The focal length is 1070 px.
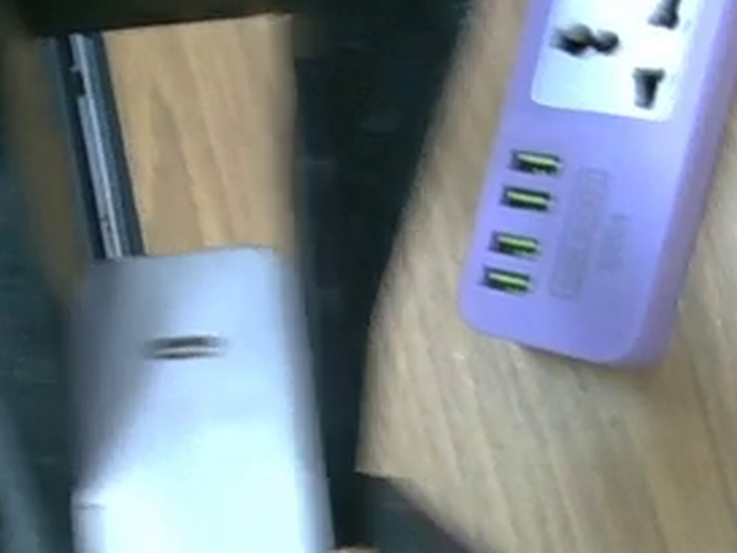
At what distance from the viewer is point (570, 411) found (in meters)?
0.305

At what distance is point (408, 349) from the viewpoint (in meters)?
0.329

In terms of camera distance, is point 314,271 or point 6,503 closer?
point 314,271

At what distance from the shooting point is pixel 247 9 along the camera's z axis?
0.521 ft

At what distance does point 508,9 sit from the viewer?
33.9 centimetres

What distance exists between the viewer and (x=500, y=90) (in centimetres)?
33.4

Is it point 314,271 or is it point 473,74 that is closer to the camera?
point 314,271

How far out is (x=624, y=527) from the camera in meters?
0.293

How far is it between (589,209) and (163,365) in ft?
0.546

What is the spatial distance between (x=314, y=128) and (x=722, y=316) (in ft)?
0.692

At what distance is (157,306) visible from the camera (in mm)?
140

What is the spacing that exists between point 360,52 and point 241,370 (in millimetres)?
49

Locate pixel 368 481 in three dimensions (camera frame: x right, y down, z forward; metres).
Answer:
(0.000, 0.027, 0.140)

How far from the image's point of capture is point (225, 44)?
15.06 inches

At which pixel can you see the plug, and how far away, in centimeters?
(195, 470), 13.3 centimeters

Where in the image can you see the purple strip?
[641, 36]

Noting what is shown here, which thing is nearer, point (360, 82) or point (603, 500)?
point (360, 82)

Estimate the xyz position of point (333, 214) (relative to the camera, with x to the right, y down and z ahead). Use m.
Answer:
(-0.004, -0.006, 0.115)
